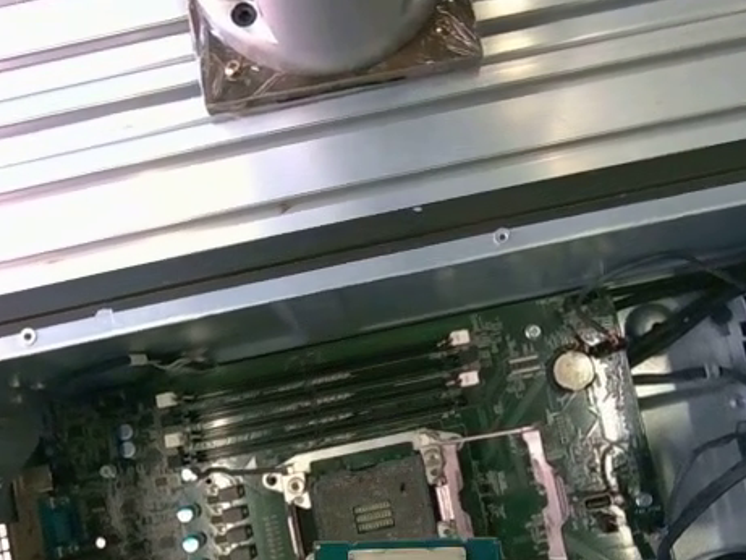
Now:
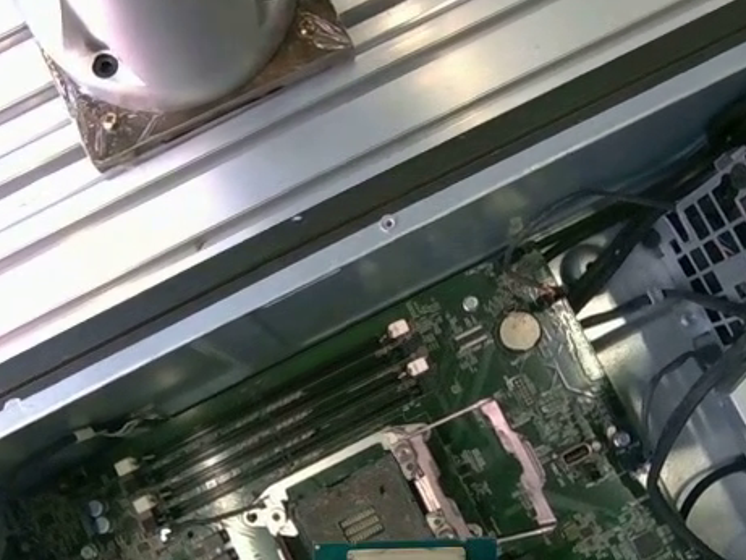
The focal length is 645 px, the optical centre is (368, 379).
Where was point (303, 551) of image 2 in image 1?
[312, 524]
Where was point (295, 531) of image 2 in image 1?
[309, 504]
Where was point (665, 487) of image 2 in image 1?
[674, 557]
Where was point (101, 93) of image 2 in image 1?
[231, 39]
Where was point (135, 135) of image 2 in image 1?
[252, 87]
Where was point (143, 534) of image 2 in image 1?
[164, 469]
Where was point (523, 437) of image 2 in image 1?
[556, 472]
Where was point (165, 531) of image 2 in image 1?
[186, 472]
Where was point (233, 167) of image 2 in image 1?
[337, 142]
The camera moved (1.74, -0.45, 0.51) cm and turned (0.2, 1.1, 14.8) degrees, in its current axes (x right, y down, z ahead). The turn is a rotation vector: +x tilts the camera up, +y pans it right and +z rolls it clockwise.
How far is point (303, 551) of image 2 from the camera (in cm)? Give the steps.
Match in image 1: (312, 524)
Lens distortion: small
With the camera's turn undone = (312, 524) rotated by (-0.2, -1.1, -14.8) degrees = (339, 538)
Disparity in x = 339 - 303 = 36 px
Pixels from centre = 339 - 368 = -29 px
Depth = (focal length × move right - pixels from centre × move ahead) / disparity = (645 × 1.74 - (-29) × 0.51) / 36 = (1122.3 - (-14.79)) / 36 = 1137.09 / 36 = 31.6 cm
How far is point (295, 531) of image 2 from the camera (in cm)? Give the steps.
Match in image 1: (309, 504)
Lens distortion: small
With the camera's turn undone = (309, 504) rotated by (-0.2, -1.1, -14.8) degrees = (331, 519)
Disparity in x = 331 - 295 = 36 px
Pixels from centre = 331 - 368 = -37 px
Depth = (focal length × move right - pixels from centre × move ahead) / disparity = (645 × 1.74 - (-37) × 0.51) / 36 = (1122.3 - (-18.87)) / 36 = 1141.17 / 36 = 31.7 cm
